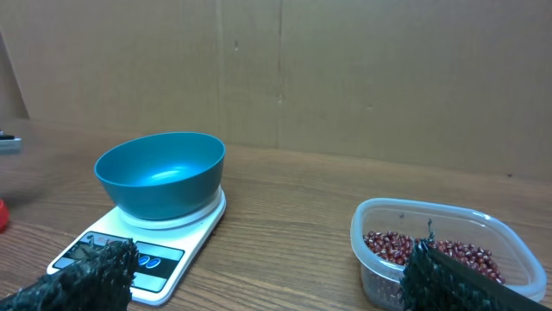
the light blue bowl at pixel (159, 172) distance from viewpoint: 447 mm
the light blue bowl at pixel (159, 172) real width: 139 mm
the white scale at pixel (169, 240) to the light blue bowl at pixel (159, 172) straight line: 141 mm
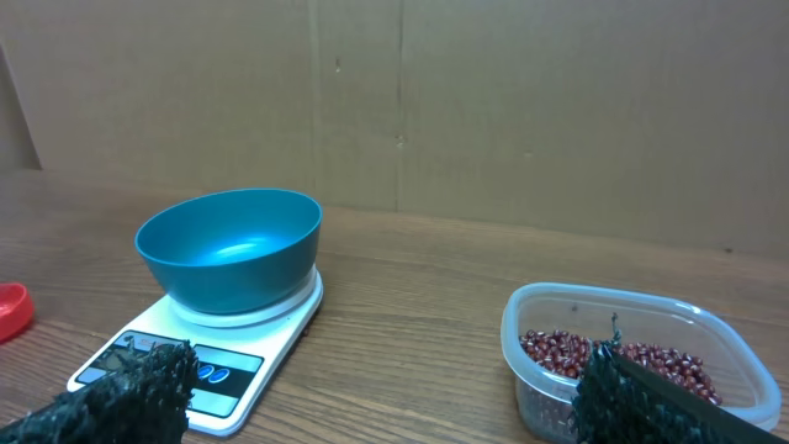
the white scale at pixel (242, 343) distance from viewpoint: 342 mm
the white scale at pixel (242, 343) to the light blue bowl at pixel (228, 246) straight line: 141 mm
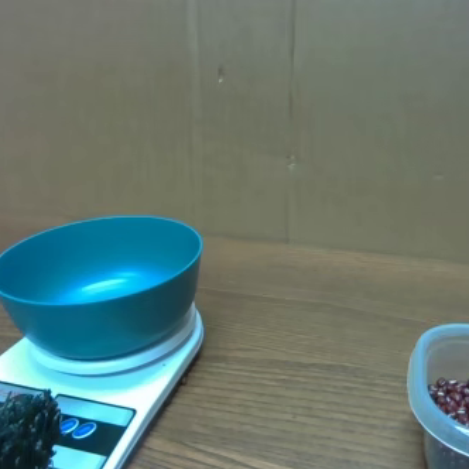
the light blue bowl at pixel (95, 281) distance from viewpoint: 448 mm
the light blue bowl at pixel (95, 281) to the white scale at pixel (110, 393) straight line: 141 mm
